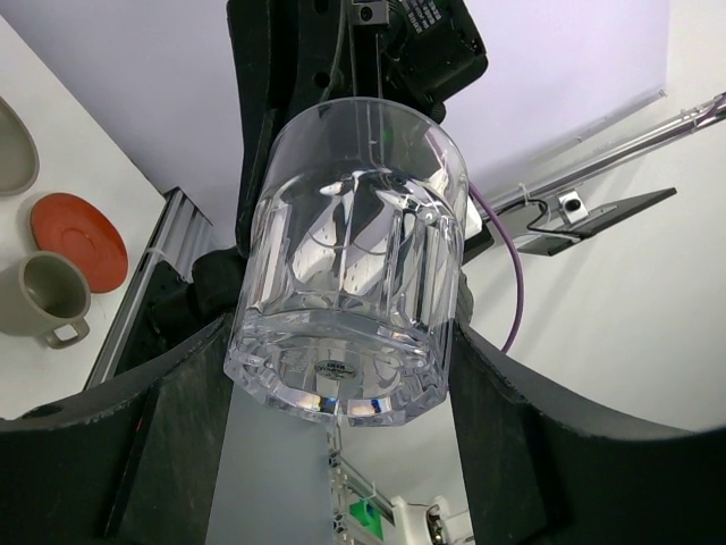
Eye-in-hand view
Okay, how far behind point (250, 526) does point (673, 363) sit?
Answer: 85.4 cm
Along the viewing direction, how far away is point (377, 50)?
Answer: 22.5 cm
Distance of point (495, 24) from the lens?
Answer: 67.6 cm
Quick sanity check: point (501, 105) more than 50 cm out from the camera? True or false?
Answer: true
